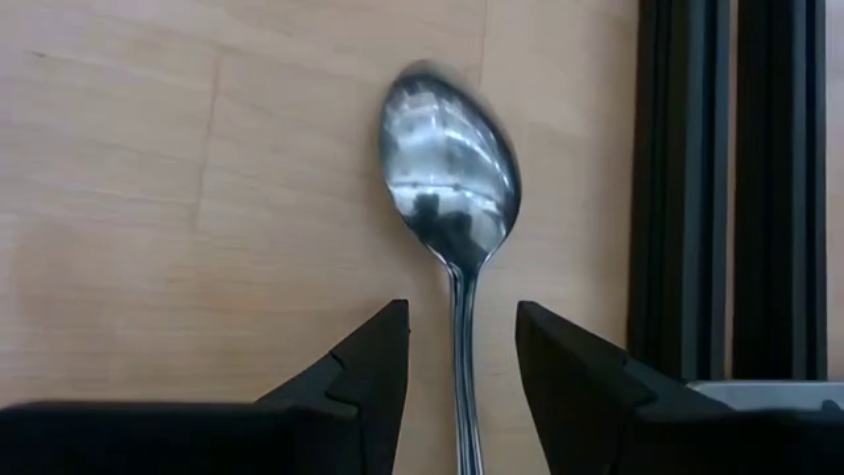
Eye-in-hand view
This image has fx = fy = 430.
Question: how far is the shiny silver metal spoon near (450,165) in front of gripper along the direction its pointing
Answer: Roughly 1.5 centimetres.

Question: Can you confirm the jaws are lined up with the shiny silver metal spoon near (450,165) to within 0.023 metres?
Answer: No.

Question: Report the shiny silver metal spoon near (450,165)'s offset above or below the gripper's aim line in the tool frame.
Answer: 3.5 centimetres up.

